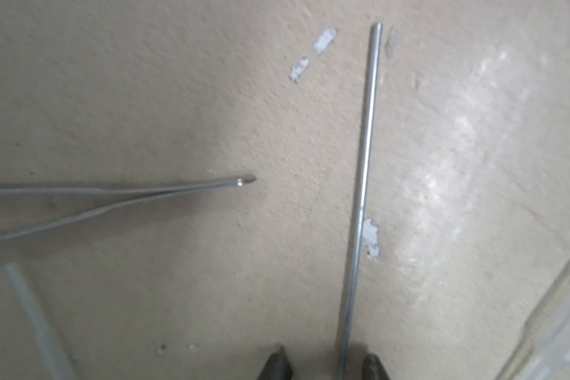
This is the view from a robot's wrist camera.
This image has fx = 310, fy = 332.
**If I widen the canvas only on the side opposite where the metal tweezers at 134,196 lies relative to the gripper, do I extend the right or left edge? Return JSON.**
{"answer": "right"}

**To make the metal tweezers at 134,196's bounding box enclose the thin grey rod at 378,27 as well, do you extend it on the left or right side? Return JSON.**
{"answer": "right"}

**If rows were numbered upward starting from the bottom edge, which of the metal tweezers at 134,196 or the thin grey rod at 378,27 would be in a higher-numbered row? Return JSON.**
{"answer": "the thin grey rod"}

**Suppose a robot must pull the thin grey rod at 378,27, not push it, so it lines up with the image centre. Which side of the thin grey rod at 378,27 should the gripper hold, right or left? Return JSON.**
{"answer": "left"}

